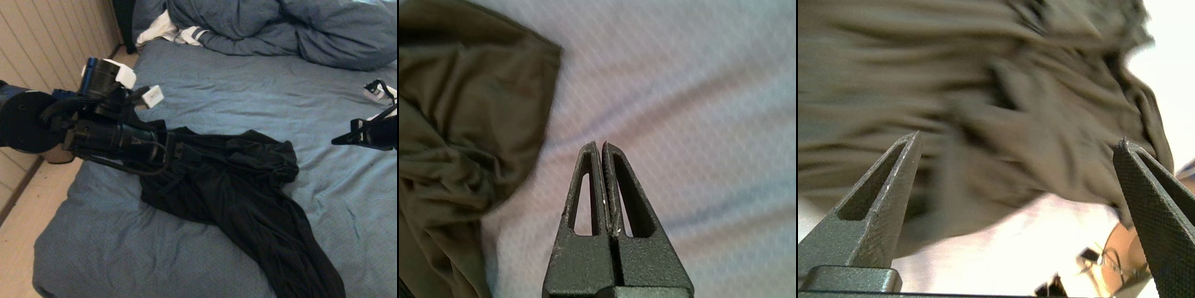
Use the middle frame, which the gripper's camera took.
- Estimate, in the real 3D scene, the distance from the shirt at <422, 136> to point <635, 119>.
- 211 mm
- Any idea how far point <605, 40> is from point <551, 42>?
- 49 mm
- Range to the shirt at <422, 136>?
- 259 mm
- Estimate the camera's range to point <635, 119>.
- 236 mm
